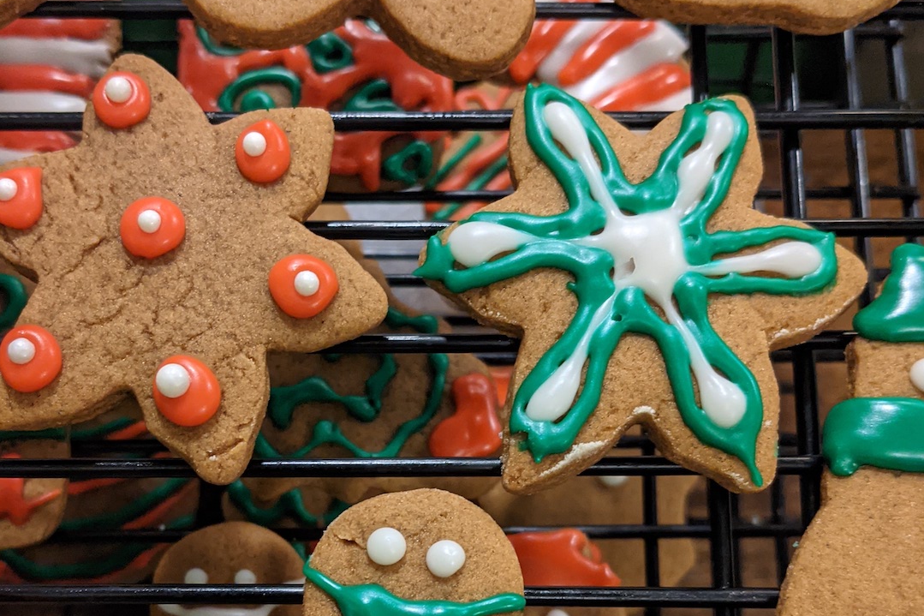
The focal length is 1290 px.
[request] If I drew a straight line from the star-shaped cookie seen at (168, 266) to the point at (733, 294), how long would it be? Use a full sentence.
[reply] The star-shaped cookie seen at (168, 266) and the point at (733, 294) are 84 mm apart.
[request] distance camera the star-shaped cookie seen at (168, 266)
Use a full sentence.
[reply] The camera is separated from the star-shaped cookie seen at (168, 266) by 192 mm.
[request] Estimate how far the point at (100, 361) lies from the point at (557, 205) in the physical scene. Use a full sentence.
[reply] The distance separating the point at (557, 205) and the point at (100, 361) is roughly 72 mm.
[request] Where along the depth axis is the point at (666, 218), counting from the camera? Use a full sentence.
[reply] By my estimate, the point at (666, 218) is 191 mm from the camera.
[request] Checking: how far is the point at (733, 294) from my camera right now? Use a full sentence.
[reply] The camera is separated from the point at (733, 294) by 190 mm.
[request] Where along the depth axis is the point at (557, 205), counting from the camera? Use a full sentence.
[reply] The distance from the camera to the point at (557, 205) is 193 mm.
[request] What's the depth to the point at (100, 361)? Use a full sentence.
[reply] Relative to the camera, the point at (100, 361) sits at a depth of 190 mm.
